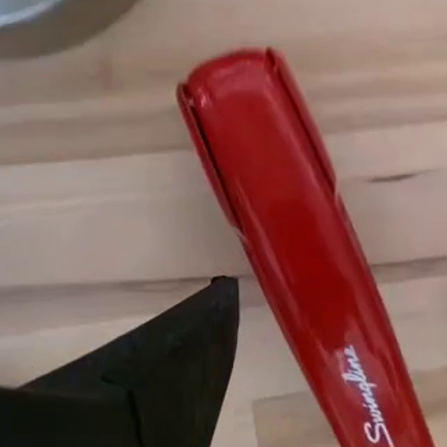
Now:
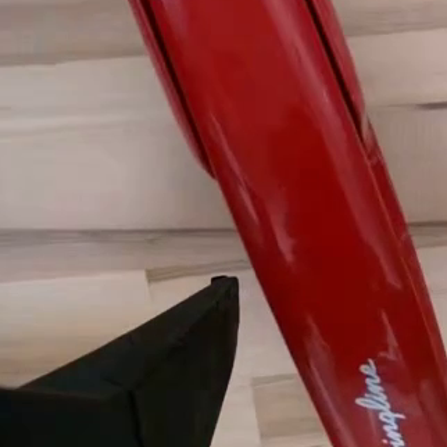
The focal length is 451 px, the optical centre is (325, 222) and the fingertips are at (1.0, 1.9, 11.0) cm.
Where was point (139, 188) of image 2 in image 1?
[160, 248]
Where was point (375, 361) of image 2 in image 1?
[354, 346]
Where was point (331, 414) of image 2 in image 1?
[327, 390]
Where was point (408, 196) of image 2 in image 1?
[368, 243]
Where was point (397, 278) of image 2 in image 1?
[365, 294]
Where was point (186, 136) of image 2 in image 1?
[221, 202]
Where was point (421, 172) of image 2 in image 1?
[376, 226]
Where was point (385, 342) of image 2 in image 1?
[360, 332]
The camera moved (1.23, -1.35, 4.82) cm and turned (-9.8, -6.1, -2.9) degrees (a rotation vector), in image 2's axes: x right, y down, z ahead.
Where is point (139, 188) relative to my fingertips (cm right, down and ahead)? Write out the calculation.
In image 1: (160, 248)
Lens distortion: small
With the camera's turn undone = (160, 248) rotated by (9.8, 6.1, 2.9) degrees = (213, 164)
Disparity in x = 213 - 139 = 74 px
Pixels from centre = 213 - 325 = -112 px
Depth = (focal length · move right - pixels from centre · move ahead) / disparity = (451 · 1.23 - (-112) · 4.82) / 74 = (554.73 - (-539.84)) / 74 = 1094.57 / 74 = 14.8 cm
Right of the camera = (x - centre x) · depth / focal length = (139 - 325) · 14.8 / 451 = -6.1 cm
Down from the camera = (y - centre y) · depth / focal length = (188 - 222) · 14.8 / 451 = -1.1 cm
From the fingertips = (right, down, depth) - fingertips = (-6.1, -1.1, 14.8) - (1.0, 1.9, 11.0) = (-7.1, -3.0, 3.8) cm
Between the fingers? no
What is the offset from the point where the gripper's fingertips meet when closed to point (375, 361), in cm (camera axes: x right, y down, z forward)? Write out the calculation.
In image 1: (354, 346)
Lens distortion: small
With the camera's turn undone = (354, 346) rotated by (9.8, 6.1, 2.9) degrees = (397, 269)
Disparity in y = 269 - 361 = -92 px
Pixels from centre = 269 - 222 = 47 px
Depth = (focal length · move down - pixels from centre · move ahead) / disparity = (451 · (-1.35) - 47 · 4.82) / (-92) = (-608.85 - 226.54) / (-92) = -835.39 / (-92) = 9.1 cm
Right of the camera = (x - centre x) · depth / focal length = (375 - 325) · 9.1 / 451 = 1.0 cm
Down from the camera = (y - centre y) · depth / focal length = (361 - 222) · 9.1 / 451 = 2.8 cm
From the fingertips = (right, down, depth) - fingertips = (1.0, 2.8, 9.1) - (1.0, 1.9, 11.0) = (0.0, 0.9, -1.9) cm
Between the fingers? yes
